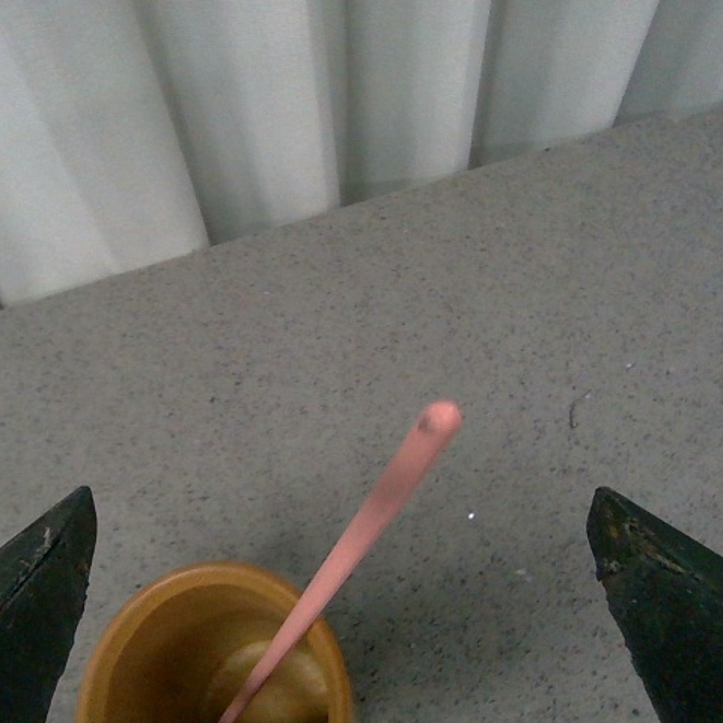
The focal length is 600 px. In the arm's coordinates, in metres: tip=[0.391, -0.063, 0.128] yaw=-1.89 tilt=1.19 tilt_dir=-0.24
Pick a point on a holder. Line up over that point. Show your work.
Holder: pixel (131, 640)
Where the gripper would land: (390, 710)
Gap right in the image ≈ -0.077 m
Gap up in the image ≈ 0.005 m
Image right, in the arm's axes = (cos(yaw), sin(yaw)) = (cos(-1.89), sin(-1.89)) = (-0.314, -0.949)
Image up, in the arm's axes = (-sin(yaw), cos(yaw)) = (0.949, -0.314)
Move = gap right × image right + gap up × image up = -0.077 × (-0.314, -0.949) + 0.005 × (0.949, -0.314) = (0.029, 0.072) m
Goal = tip + move = (0.391, -0.063) + (0.029, 0.072) = (0.420, 0.009) m
Distance to move = √(0.029² + 0.072²) = 0.078 m
Lined up before the move (within 0.02 m)? 0.078 ≥ 0.02, so no
